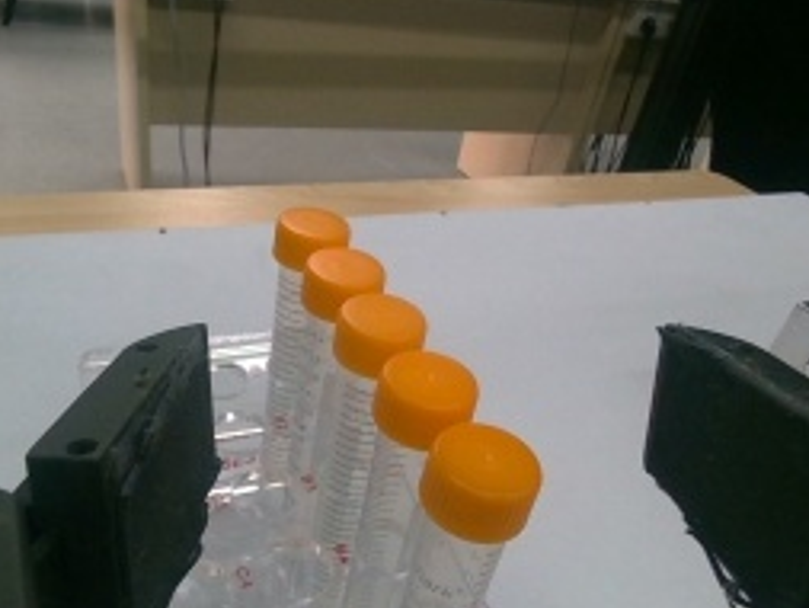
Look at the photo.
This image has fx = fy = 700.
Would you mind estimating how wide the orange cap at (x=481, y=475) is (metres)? 0.019 meters.
